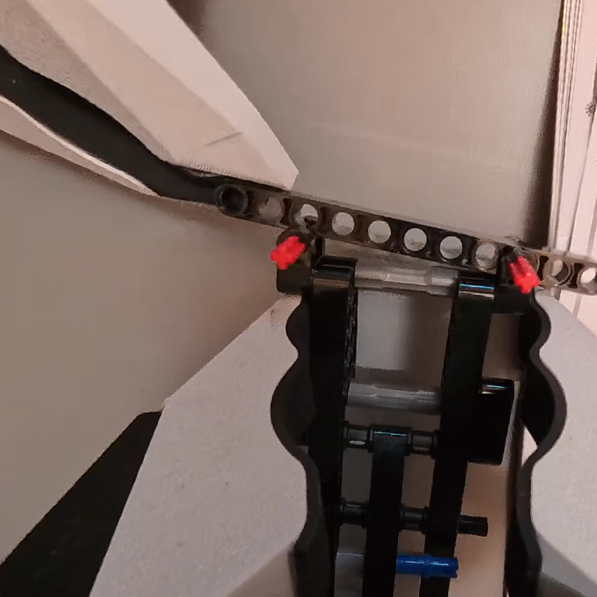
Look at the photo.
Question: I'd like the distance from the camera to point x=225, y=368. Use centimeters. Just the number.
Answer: 10.6

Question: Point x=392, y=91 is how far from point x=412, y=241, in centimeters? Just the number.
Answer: 5.6

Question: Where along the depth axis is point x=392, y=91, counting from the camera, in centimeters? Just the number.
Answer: 15.9

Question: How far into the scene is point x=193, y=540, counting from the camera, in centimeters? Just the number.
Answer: 7.3

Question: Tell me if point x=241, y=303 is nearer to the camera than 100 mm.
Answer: nope

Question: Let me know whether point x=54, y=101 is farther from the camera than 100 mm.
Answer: yep

